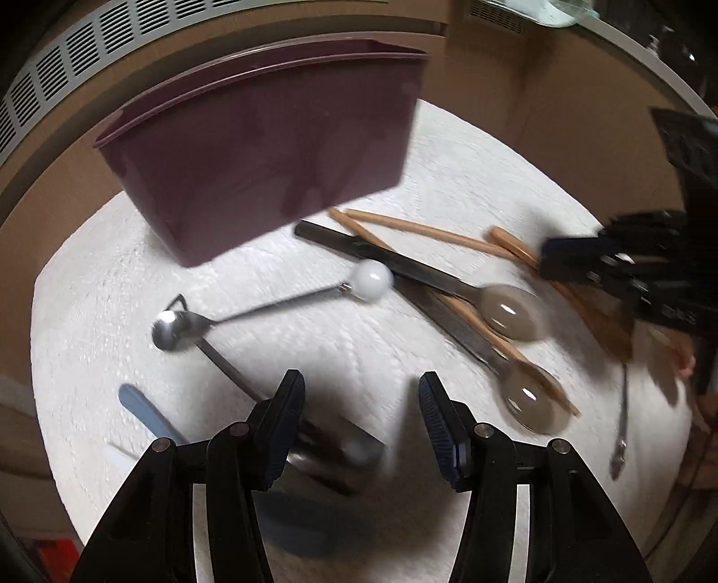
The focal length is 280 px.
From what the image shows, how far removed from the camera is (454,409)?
82 millimetres

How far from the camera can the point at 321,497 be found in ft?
0.322

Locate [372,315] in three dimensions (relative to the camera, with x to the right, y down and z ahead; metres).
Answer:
(0.006, 0.006, 0.141)

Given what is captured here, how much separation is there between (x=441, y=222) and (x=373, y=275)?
0.232 ft

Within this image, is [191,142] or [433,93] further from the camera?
[433,93]

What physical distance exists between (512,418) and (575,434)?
0.163 ft

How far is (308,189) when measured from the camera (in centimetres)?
15.8

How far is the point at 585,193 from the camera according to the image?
567 mm

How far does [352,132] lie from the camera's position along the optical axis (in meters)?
0.139

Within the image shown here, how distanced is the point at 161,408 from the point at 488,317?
0.184 meters

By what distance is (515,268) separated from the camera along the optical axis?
0.526 ft

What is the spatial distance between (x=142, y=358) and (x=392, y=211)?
184mm

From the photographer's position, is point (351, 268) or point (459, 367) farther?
point (351, 268)

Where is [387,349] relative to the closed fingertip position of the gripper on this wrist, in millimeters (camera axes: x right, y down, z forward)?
(14, -12, 2)

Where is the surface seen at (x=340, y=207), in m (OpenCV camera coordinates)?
(-0.013, -0.065, 0.179)

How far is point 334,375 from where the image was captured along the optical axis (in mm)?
125

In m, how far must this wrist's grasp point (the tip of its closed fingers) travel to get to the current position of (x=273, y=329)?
0.048

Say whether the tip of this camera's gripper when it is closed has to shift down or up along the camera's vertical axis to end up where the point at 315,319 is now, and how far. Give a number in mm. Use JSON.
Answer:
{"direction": "up", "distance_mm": 26}

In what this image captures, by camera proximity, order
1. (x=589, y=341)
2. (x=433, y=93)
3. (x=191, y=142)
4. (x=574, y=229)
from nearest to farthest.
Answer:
(x=191, y=142)
(x=589, y=341)
(x=574, y=229)
(x=433, y=93)

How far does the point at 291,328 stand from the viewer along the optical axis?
0.136m

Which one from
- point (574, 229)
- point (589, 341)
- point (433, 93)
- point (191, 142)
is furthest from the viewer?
point (433, 93)

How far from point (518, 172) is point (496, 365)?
0.668 ft

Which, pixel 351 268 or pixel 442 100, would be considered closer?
pixel 351 268

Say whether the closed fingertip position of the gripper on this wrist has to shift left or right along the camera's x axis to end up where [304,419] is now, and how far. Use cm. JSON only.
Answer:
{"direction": "left", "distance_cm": 2.5}

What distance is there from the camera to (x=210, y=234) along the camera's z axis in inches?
5.65

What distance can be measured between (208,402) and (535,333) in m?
0.181

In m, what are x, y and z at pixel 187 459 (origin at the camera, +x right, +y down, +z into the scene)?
(-0.051, 0.046, 0.060)
